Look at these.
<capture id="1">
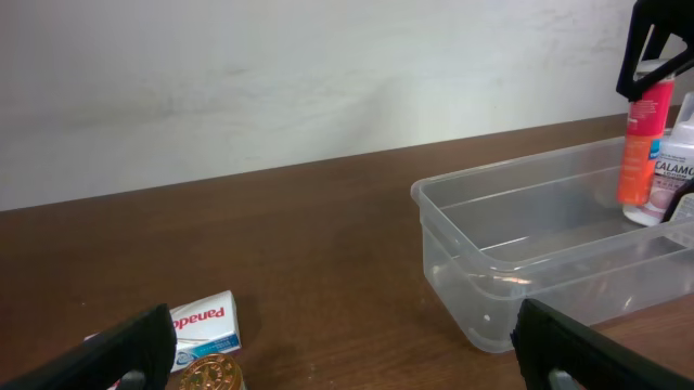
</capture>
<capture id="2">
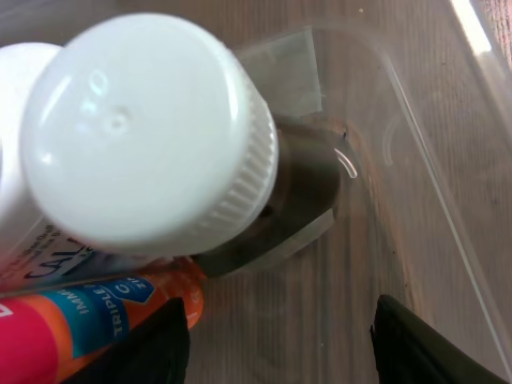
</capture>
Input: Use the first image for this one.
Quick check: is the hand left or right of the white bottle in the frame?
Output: Left.
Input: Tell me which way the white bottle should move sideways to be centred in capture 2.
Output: Right.
